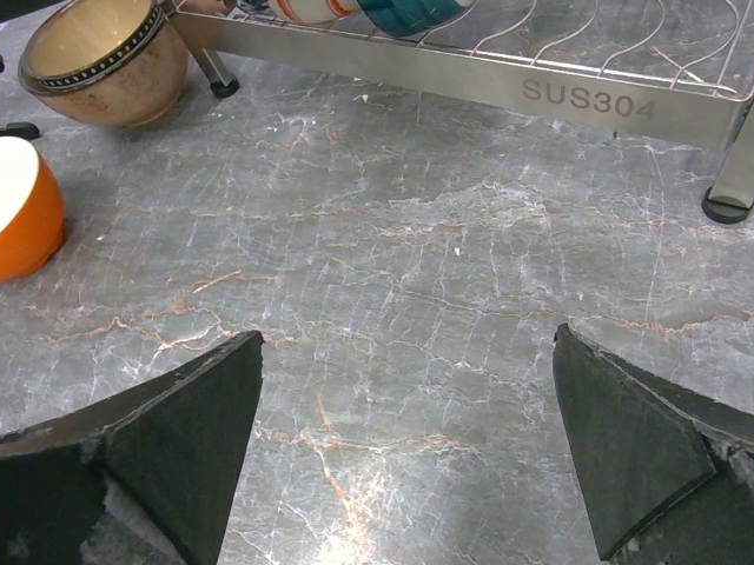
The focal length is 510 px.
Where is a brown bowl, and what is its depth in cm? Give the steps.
Pixel: (104, 61)
Opposite edges: (19, 62), (186, 62)
Size in the image = 186 - 19 = 167 px
Actual size ~ 12.3 cm
Depth = focal length * actual size / size in the image = 510 * 12.3 / 167 = 37.6 cm
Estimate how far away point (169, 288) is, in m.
0.33
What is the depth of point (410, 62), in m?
0.28
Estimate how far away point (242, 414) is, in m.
0.13
